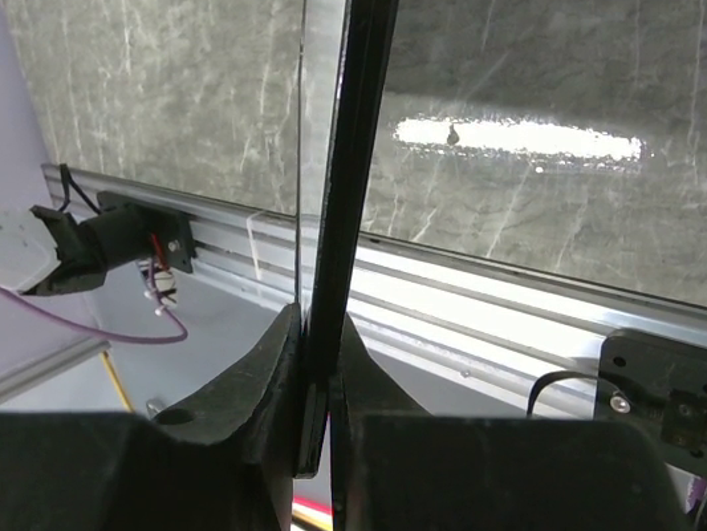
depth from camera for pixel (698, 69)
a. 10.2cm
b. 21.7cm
b
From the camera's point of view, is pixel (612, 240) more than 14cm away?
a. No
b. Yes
b
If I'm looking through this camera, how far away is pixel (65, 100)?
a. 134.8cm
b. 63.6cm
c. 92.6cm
b
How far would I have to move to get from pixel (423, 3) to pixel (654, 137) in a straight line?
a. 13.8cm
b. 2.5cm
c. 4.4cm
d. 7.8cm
a
